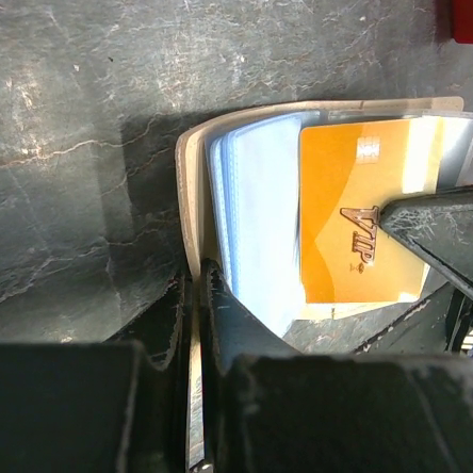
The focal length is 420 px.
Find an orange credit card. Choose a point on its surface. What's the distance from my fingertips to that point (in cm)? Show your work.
Where the fingertips would meet: at (196, 273), depth ≈ 14.9 cm
Orange credit card: at (358, 166), depth ≈ 16.4 cm
Forward = object depth - fingertip depth = 16.4 - 14.9 = 1.5 cm
Right of the fingertips ≈ 6.4 cm
Down from the fingertips ≈ -4.0 cm
Total distance = √(forward² + right² + down²) = √(1.5² + 6.4² + (-4.0)²) = 7.7 cm
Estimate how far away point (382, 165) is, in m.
0.165
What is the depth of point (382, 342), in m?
0.305
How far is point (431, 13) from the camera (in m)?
0.207
